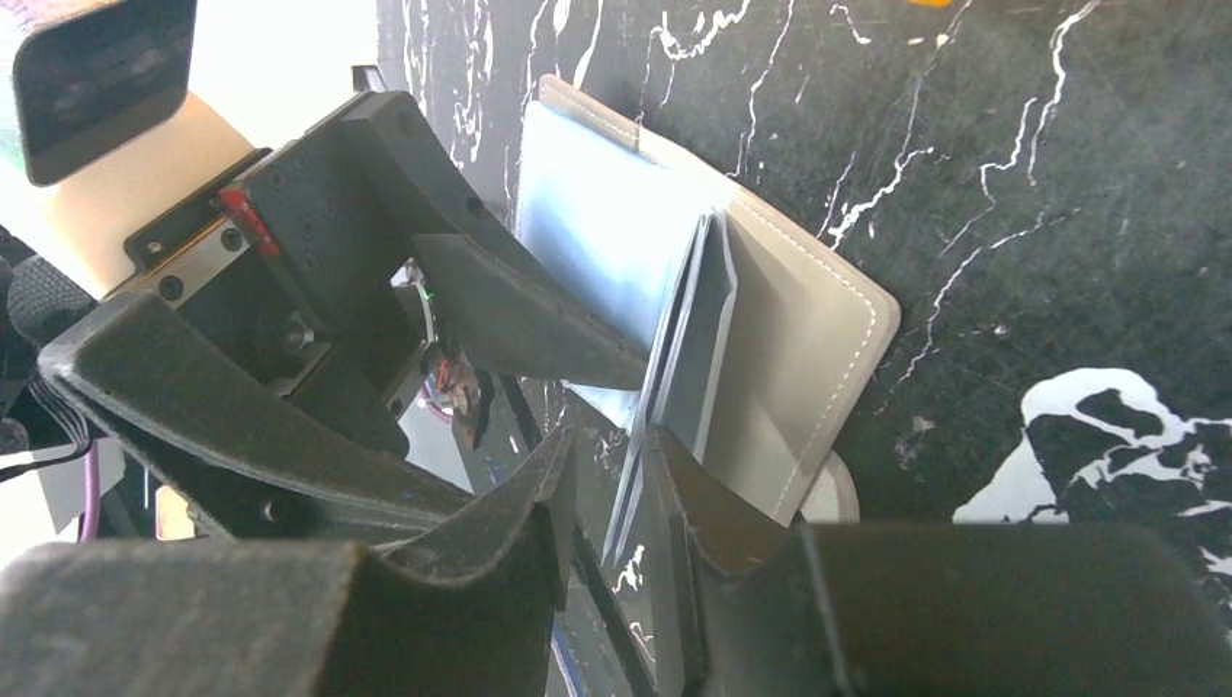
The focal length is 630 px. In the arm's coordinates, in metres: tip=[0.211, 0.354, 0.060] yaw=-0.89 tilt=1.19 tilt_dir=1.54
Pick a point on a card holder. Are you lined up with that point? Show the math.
Card holder: at (798, 349)
Where the gripper would land if lowered vertically: (749, 408)
Error right in the image ~ 0.017 m
Error up in the image ~ 0.019 m
Image right, in the arm's axes = (cos(yaw), sin(yaw)) = (cos(-0.89), sin(-0.89)) = (0.629, -0.777)
Image up, in the arm's axes = (-sin(yaw), cos(yaw)) = (0.777, 0.629)
Move = error right * image right + error up * image up = 0.017 * (0.629, -0.777) + 0.019 * (0.777, 0.629) = (0.025, -0.001) m
Target = tip + move = (0.211, 0.354) + (0.025, -0.001) = (0.236, 0.353) m
Distance to move = sqrt(0.025**2 + (-0.001)**2) = 0.025 m
Lined up (within 0.02 m)? 0.025 >= 0.02, so no
